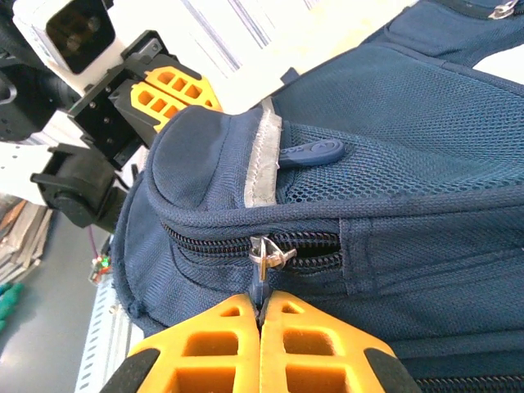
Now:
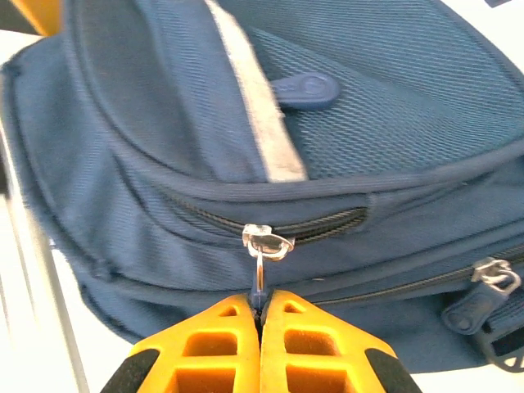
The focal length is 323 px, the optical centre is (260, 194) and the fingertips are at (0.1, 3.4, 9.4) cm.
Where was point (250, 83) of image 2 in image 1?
[263, 147]
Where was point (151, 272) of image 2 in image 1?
[169, 314]
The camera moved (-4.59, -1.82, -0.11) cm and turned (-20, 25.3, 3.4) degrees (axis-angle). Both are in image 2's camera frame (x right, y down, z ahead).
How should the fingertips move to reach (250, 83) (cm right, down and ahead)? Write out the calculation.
In image 1: (263, 147)
Lens distortion: small
Corrected for the turn = (263, 147) rotated by (20, -25.3, -3.4) degrees = (91, 10)
Shift in x = 91 − 250 = -159 px
Pixels from centre = 91 − 260 = -169 px
Depth = (focal length × move right − pixels from centre × move ahead) ÷ shift = (323 × (-4.59) − (-169) × (-0.11)) ÷ (-159) = (-1482.57 − 18.59) ÷ (-159) = -1501.16 ÷ (-159) = 9.4 cm
Right of the camera = (x − centre x) × depth ÷ focal length = (250 − 260) × 9.4 ÷ 323 = -0.3 cm
Down from the camera = (y − centre y) × depth ÷ focal length = (83 − 194) × 9.4 ÷ 323 = -3.2 cm
From the fingertips = (right, down, depth) − fingertips = (-0.3, -3.2, 9.4) − (0.1, 3.4, 9.4) = (-0.4, -6.6, 0.0) cm
If I closed now, would that point be between the fingertips? no
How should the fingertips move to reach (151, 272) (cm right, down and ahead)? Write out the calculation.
In image 1: (169, 314)
Lens distortion: small
Corrected for the turn = (169, 314) rotated by (20, -25.3, -3.4) degrees = (0, 220)
Shift in x = 0 − 151 = -151 px
Pixels from centre = 0 − 260 = -260 px
Depth = (focal length × move right − pixels from centre × move ahead) ÷ shift = (323 × (-4.59) − (-260) × (-0.11)) ÷ (-151) = (-1482.57 − 28.6) ÷ (-151) = -1511.17 ÷ (-151) = 10.0 cm
Right of the camera = (x − centre x) × depth ÷ focal length = (151 − 260) × 10.0 ÷ 323 = -3.4 cm
Down from the camera = (y − centre y) × depth ÷ focal length = (272 − 194) × 10.0 ÷ 323 = 2.4 cm
From the fingertips = (right, down, depth) − fingertips = (-3.4, 2.4, 10.0) − (0.1, 3.4, 9.4) = (-3.5, -1.0, 0.6) cm
If I closed now, would that point be between the fingertips? maybe
